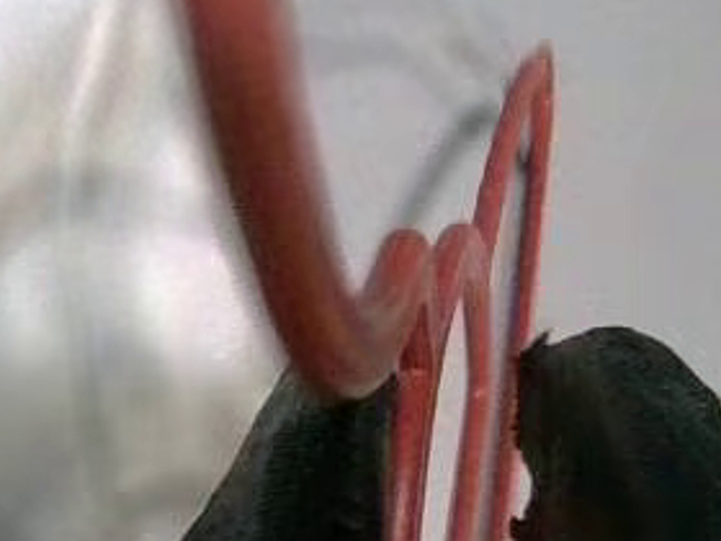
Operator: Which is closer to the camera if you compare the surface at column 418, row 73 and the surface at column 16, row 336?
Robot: The surface at column 16, row 336.
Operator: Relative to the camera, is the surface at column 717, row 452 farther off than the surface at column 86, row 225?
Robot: No.
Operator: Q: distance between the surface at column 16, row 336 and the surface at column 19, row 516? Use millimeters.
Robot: 25 mm.
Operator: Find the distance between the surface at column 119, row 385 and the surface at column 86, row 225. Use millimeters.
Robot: 25 mm.
